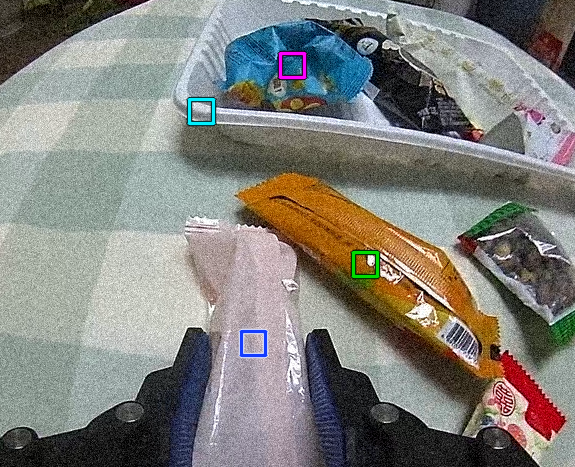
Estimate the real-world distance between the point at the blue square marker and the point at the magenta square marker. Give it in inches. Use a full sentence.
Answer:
The real-world distance between the point at the blue square marker and the point at the magenta square marker is approximately 5.3 inches.
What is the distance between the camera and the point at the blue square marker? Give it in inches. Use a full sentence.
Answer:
Relative to the camera, the point at the blue square marker sits at a depth of 4.4 inches.
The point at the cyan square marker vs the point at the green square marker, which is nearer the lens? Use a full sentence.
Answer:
Between the point at the cyan square marker and the point at the green square marker, the one more in the foreground is the point at the green square marker.
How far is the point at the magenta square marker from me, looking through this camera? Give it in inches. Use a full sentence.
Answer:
The depth of the point at the magenta square marker is 6.9 inches.
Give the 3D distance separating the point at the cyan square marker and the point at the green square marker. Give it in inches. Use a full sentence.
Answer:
The point at the green square marker lies at a distance from the point at the cyan square marker of about 3.7 inches.
